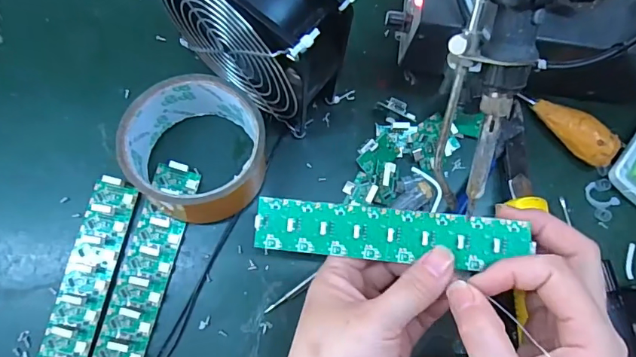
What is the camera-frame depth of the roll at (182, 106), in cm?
30.4
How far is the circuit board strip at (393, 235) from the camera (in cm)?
26.7
